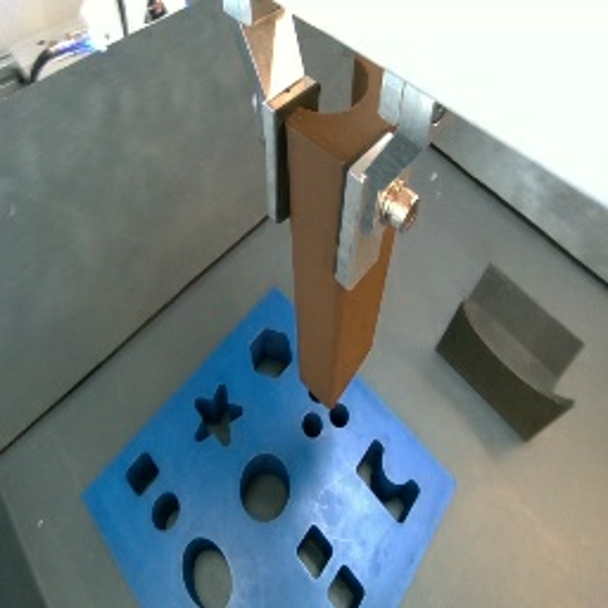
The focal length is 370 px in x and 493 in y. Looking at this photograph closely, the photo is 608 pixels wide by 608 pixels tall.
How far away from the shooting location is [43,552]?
335 mm

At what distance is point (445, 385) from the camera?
0.42m

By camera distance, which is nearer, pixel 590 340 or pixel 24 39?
pixel 590 340

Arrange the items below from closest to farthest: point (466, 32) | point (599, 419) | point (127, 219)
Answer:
point (466, 32) → point (127, 219) → point (599, 419)

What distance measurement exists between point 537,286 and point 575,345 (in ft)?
0.32

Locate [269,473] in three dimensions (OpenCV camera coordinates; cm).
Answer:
(-2.7, 12.5, 36.9)

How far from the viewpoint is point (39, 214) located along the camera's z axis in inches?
12.88

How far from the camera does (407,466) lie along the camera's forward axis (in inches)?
13.14

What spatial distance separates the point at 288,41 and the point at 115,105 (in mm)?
286

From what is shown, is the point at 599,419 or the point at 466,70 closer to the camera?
the point at 466,70

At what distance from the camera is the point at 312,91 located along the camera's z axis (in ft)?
0.45

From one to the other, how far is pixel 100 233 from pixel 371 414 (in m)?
0.30

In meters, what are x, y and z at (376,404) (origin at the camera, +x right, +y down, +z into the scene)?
(0.076, 0.071, 0.358)

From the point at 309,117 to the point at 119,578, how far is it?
0.34m

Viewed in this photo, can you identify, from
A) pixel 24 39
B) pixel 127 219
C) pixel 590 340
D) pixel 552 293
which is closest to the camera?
pixel 127 219

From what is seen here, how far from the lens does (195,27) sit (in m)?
0.37

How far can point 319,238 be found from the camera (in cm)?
15.2

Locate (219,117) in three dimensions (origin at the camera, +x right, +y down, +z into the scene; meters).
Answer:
(-0.089, -0.163, 0.425)

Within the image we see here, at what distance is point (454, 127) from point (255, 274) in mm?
367

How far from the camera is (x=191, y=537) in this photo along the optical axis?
0.985 ft

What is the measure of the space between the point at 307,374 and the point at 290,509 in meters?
0.12

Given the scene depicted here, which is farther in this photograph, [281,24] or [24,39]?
[24,39]

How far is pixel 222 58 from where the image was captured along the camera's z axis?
0.40 m
